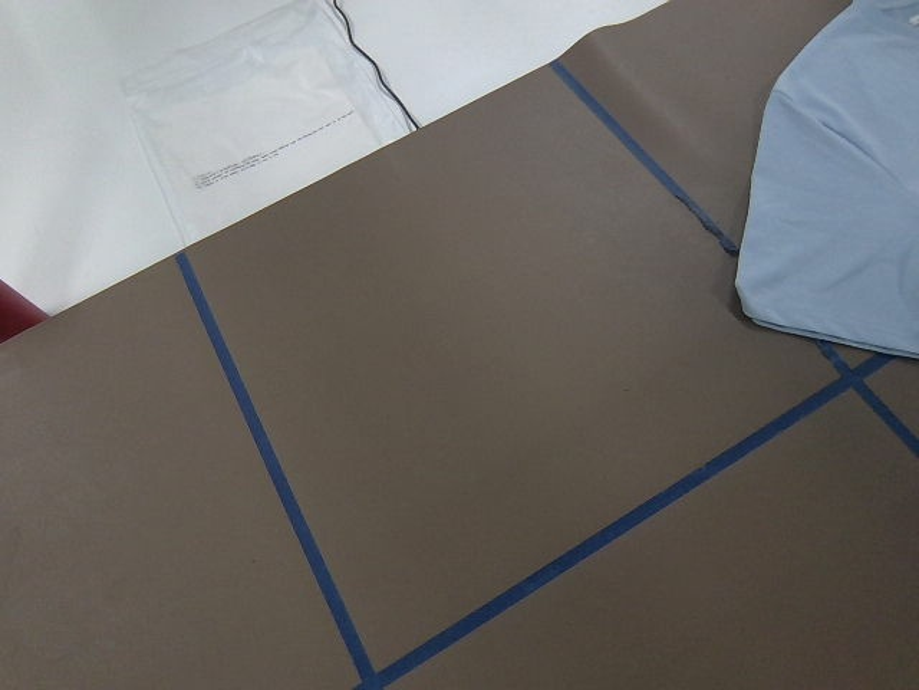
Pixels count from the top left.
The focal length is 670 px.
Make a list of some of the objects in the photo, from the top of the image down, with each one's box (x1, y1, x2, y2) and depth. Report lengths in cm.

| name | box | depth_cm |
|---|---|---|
| light blue shirt | [737, 0, 919, 358] | 54.1 |
| clear plastic bag | [123, 0, 411, 243] | 81.3 |
| red object | [0, 280, 47, 342] | 65.0 |

